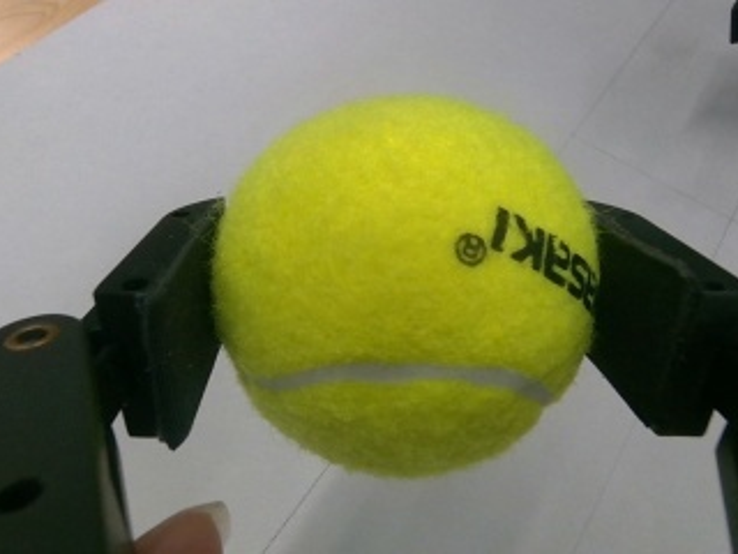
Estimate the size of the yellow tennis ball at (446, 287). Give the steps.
Real span: about 6.9 cm
Edge pixels: (213, 287), (596, 287)
Span in the image = 596 - 213 = 383 px
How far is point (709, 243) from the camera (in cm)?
25.4
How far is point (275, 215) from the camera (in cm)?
8.2
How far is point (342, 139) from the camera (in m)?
0.081
